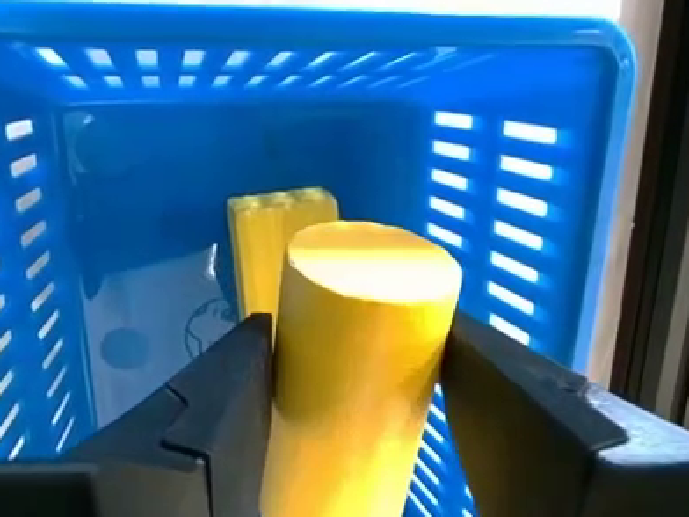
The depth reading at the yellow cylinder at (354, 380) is 89 mm.
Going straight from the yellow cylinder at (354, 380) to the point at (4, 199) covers 72 mm.
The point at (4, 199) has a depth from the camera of 101 mm.
